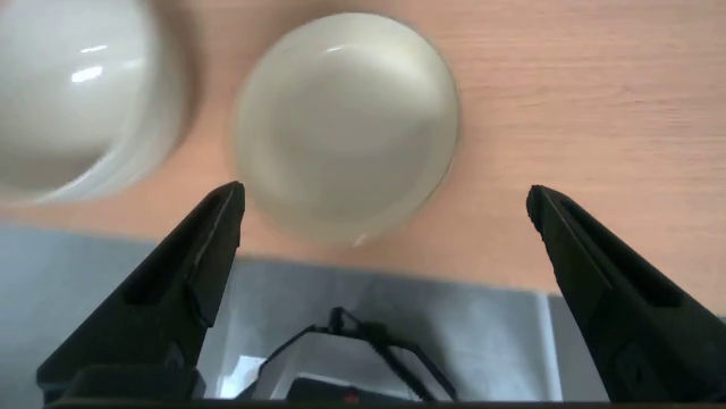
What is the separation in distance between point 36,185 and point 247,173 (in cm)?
13.4

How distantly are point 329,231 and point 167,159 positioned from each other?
13.9 cm

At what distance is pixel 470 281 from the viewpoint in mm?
210

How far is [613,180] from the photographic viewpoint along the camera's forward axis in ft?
0.68

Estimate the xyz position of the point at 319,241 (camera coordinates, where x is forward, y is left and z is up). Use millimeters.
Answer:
(234, 27, -24)

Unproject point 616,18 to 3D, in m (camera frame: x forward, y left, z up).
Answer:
(0.229, -0.156, 0.114)

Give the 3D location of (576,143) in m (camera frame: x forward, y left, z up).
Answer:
(0.216, -0.124, 0.034)

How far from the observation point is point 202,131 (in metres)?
0.27

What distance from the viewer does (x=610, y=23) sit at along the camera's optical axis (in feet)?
0.75

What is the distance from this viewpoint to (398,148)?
238 mm

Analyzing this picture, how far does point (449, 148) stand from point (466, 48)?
0.234 ft

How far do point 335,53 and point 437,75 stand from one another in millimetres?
76

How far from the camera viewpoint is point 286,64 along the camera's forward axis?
0.27 m

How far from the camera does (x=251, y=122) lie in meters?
0.27

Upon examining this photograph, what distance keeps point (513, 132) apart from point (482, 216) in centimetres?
5.5

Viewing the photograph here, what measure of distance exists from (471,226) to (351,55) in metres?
0.14

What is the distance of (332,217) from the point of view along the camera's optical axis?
23.5 centimetres

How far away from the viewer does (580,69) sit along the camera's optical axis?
0.23 meters
